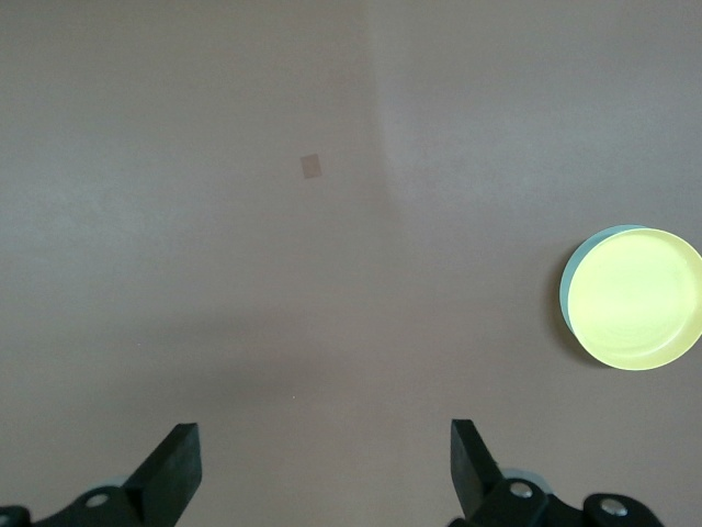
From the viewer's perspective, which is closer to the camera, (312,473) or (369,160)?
(369,160)

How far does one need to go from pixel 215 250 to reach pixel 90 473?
37.2 cm

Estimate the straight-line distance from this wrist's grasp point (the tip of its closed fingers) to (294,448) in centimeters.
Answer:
48.0

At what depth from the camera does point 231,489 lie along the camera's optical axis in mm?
605

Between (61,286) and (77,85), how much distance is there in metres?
0.271

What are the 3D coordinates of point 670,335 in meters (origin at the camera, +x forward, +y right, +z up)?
(0.573, 0.430, -0.091)

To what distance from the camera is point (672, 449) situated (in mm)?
593

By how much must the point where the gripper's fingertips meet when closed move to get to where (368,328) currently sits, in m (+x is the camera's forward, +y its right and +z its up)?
(0.418, 0.029, -0.020)

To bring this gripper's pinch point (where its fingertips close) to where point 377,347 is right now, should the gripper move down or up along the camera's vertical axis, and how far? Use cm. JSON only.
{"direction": "down", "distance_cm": 4.6}

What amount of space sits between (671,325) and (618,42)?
382mm

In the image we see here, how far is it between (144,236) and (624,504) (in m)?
0.601

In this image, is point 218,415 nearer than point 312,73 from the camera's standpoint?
No

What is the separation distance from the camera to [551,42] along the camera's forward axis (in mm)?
549

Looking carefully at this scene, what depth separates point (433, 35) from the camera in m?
0.550

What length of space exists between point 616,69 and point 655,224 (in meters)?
0.211

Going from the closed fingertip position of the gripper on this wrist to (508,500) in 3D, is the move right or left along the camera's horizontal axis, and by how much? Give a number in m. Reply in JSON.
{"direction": "right", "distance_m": 0.047}

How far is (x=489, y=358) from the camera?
585 millimetres

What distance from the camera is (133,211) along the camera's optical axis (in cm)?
57.3

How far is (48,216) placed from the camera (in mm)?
575

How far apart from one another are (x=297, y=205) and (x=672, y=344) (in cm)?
54.0

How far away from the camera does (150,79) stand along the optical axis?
0.559 metres

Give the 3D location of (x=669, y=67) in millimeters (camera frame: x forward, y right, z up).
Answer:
(550, 410, 261)

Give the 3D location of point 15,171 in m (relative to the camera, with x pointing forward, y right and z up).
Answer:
(0.571, -0.458, 0.131)

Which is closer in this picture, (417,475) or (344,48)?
(344,48)

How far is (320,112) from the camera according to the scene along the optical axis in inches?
22.03
